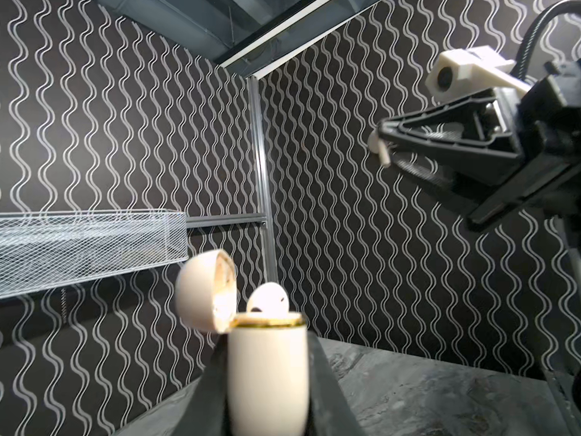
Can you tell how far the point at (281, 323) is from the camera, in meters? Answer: Close to 0.068m.
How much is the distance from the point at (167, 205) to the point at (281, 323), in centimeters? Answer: Around 73.4cm.
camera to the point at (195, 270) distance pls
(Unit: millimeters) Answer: About 72mm.
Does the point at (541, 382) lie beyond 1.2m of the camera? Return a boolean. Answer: False
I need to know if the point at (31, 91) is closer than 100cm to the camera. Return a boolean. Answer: True
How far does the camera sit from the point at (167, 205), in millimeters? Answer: 709mm, roughly.
